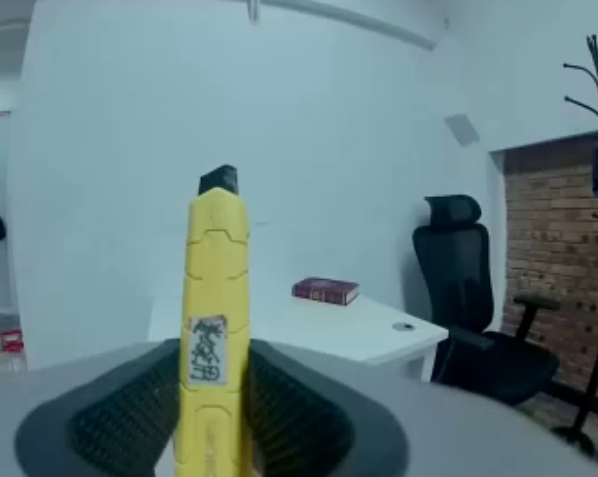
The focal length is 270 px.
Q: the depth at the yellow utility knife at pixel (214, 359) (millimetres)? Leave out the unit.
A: 102
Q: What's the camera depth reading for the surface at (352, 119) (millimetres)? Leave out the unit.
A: 1351
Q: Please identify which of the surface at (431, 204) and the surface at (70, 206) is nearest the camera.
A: surface at (70, 206)
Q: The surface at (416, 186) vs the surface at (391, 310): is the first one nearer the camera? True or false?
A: False
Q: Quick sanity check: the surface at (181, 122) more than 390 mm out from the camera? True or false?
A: True
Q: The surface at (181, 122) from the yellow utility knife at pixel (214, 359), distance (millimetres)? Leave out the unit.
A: 1092
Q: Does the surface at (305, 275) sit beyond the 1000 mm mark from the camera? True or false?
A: True
